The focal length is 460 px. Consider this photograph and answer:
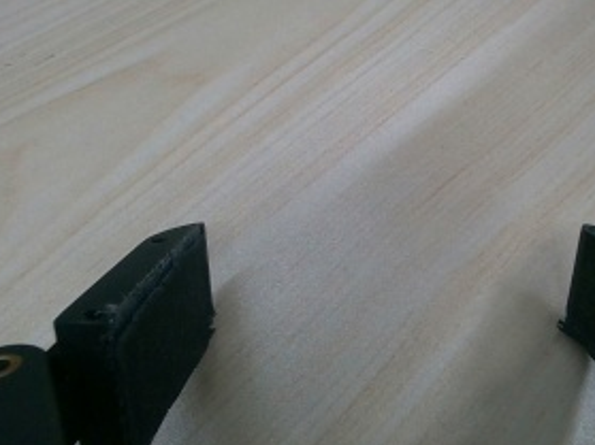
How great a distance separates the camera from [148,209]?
0.12 m

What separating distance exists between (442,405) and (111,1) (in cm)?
16.3

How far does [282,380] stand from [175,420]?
2.3 centimetres

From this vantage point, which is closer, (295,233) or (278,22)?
(295,233)

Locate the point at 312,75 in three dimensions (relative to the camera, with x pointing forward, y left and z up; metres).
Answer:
(0.140, -0.005, 0.044)

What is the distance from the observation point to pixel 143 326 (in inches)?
2.65

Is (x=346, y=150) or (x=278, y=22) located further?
(x=278, y=22)

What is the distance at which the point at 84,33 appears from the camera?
15.7 centimetres

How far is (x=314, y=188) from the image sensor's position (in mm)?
121

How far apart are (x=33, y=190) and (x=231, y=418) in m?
0.08

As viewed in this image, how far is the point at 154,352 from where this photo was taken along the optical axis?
70mm

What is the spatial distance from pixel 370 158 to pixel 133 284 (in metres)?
0.07

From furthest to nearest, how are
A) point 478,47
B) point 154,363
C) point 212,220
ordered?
point 478,47
point 212,220
point 154,363

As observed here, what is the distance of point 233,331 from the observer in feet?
0.35

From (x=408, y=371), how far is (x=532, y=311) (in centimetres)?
3.2

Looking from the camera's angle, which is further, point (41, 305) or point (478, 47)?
point (478, 47)

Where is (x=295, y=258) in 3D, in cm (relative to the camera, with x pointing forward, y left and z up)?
(11.2, 0.0, -0.9)

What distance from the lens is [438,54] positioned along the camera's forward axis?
0.458ft

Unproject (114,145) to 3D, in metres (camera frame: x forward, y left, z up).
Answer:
(0.133, 0.050, 0.021)

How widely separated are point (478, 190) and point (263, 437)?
0.08 m

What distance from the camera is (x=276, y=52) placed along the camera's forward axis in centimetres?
14.6

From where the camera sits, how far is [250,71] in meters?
0.14

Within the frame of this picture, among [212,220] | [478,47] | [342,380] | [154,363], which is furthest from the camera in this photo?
[478,47]
